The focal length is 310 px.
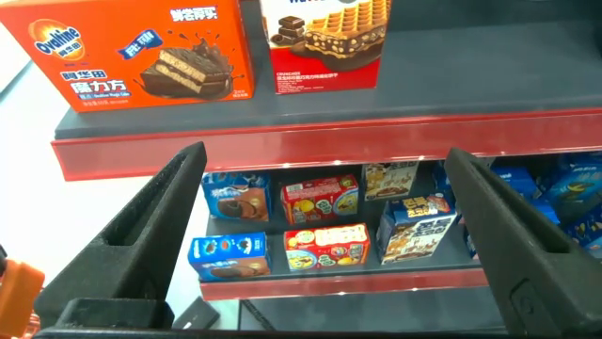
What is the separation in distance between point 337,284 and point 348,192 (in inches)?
6.69

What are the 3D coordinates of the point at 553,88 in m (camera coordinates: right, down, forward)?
(0.233, -0.078, 0.281)

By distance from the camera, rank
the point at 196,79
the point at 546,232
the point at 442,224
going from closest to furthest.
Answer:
the point at 546,232 → the point at 196,79 → the point at 442,224

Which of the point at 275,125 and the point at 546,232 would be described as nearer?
the point at 546,232

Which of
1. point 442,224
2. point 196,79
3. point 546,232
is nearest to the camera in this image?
point 546,232

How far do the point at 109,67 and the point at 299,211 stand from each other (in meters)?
0.41

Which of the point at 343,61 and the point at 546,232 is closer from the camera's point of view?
the point at 546,232

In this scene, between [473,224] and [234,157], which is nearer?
[473,224]

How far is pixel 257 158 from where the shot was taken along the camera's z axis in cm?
27.3

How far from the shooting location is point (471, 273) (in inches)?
22.15

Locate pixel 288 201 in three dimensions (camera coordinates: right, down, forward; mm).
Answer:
(-22, 53, 575)

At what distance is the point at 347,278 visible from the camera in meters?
0.55

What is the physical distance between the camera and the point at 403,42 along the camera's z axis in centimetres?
33.0

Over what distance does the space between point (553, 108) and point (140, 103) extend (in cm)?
36.6

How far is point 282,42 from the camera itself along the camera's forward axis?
0.774ft

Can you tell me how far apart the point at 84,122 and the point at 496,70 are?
38.4cm

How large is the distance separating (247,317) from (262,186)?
0.51 m

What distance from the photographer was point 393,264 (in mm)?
558

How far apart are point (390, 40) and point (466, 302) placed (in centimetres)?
79.7

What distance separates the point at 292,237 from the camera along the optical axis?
0.53 meters

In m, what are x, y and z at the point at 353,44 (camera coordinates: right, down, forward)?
(0.042, -0.101, 0.242)

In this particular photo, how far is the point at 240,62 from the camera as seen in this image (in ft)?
0.80

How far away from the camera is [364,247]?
524 millimetres
